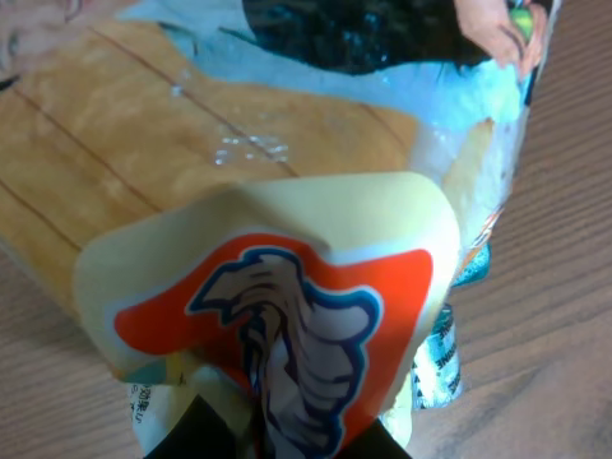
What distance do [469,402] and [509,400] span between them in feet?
0.06

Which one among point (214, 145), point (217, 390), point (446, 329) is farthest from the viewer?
point (446, 329)

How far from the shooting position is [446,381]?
0.491 feet

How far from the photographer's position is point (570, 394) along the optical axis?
0.20 metres

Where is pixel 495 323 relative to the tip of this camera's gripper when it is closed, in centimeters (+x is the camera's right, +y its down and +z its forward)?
(9.4, 0.8, 9.8)

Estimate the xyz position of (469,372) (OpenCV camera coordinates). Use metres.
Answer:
(0.073, 0.064, 0.191)

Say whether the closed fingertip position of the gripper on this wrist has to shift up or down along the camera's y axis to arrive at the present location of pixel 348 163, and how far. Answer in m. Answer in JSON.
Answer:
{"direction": "up", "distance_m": 0.042}

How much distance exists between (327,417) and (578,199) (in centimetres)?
18.9

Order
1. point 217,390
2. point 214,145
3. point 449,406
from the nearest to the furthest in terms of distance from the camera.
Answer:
point 214,145 → point 217,390 → point 449,406

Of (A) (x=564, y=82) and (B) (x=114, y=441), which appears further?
(A) (x=564, y=82)

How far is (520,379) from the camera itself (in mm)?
195

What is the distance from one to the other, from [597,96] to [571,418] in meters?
0.15

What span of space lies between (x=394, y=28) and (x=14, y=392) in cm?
18.6

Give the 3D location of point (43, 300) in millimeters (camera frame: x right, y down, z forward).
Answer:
(-105, 28, 157)

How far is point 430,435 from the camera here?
0.614 ft

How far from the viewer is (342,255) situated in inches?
2.05

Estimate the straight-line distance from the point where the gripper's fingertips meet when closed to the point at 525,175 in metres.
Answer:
0.16

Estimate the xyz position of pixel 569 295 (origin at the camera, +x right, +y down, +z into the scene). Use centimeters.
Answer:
(12.0, 3.0, 20.0)

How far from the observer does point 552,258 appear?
198mm

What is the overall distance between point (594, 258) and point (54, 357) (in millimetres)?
241

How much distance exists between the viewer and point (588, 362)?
7.94 inches

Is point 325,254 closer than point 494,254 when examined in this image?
Yes

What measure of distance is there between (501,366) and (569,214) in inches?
2.99

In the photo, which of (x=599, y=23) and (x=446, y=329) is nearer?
(x=446, y=329)

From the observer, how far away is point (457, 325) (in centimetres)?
19.0

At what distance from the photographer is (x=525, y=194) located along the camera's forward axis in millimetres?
195

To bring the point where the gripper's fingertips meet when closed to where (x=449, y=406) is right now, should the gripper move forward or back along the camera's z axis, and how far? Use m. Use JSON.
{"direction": "forward", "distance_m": 0.094}
